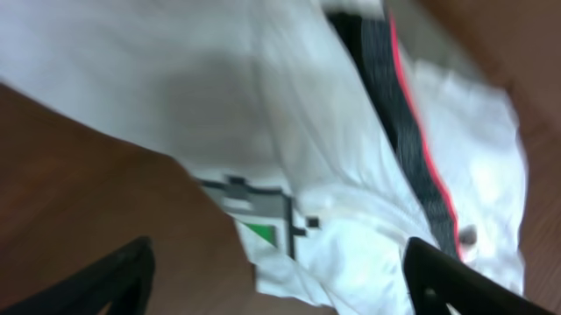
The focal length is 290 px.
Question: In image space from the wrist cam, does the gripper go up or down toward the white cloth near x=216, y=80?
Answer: up

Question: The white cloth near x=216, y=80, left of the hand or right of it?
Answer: left

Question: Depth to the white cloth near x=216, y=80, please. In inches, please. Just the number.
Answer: 9.4

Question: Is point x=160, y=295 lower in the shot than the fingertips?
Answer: yes

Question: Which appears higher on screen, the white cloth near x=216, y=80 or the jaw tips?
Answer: the white cloth near x=216, y=80

